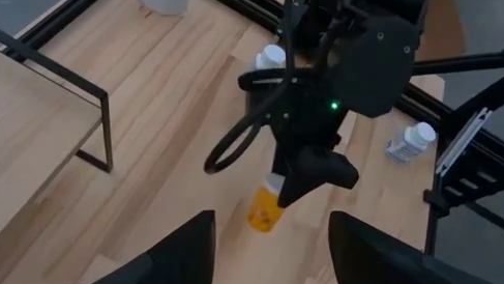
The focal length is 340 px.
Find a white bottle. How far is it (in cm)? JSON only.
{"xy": [413, 140], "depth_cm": 60.5}
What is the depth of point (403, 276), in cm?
6.7
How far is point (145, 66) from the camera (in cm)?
56.5
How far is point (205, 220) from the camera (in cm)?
9.6
